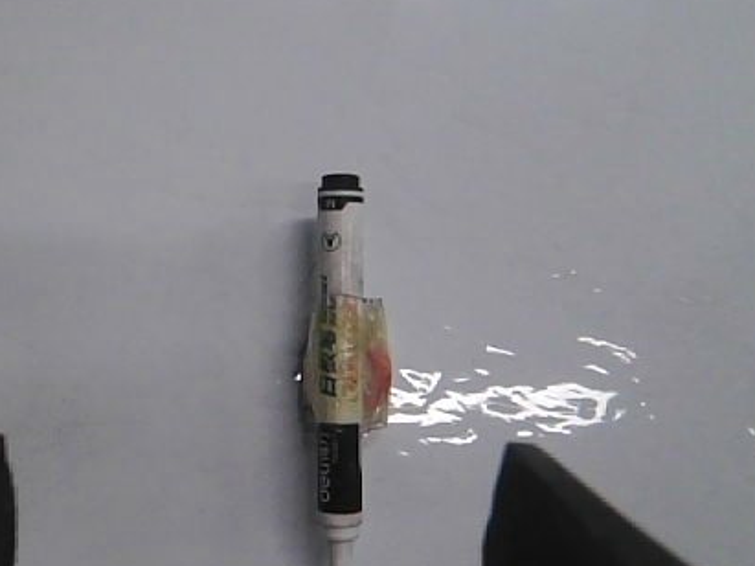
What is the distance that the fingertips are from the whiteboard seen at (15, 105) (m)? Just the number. 0.240
